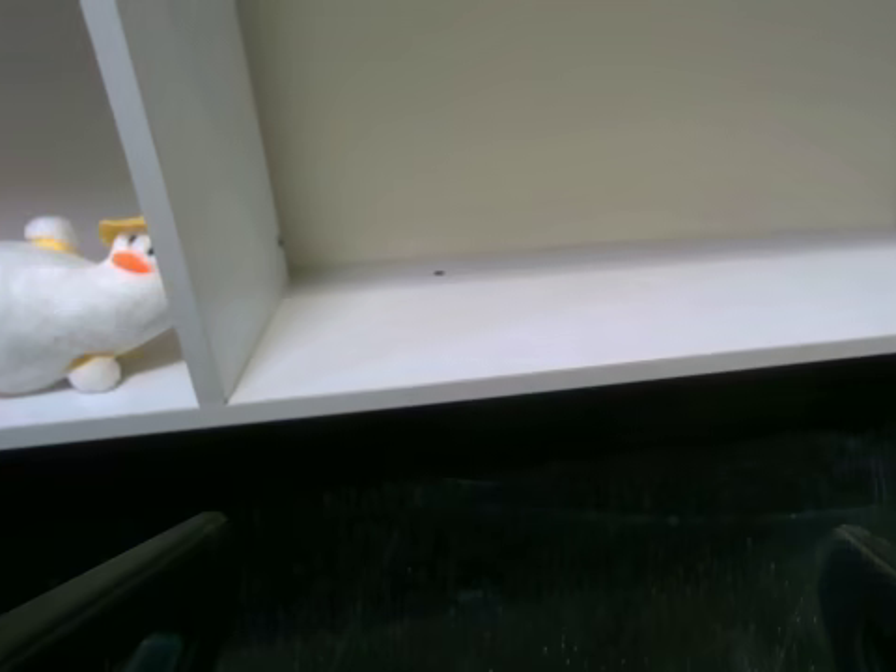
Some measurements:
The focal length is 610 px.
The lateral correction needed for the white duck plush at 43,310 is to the left.
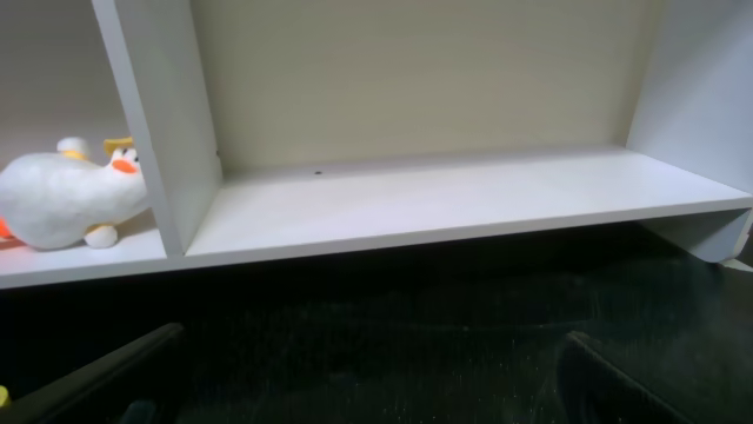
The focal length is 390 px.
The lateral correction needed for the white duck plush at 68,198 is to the left.
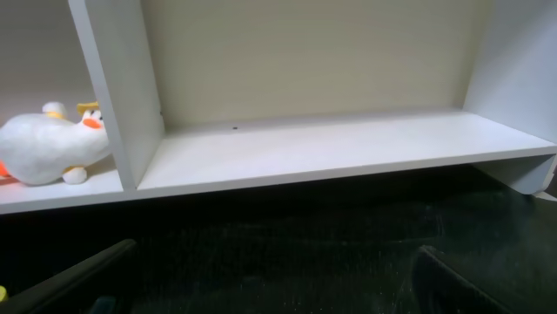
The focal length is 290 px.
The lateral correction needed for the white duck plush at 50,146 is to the left.
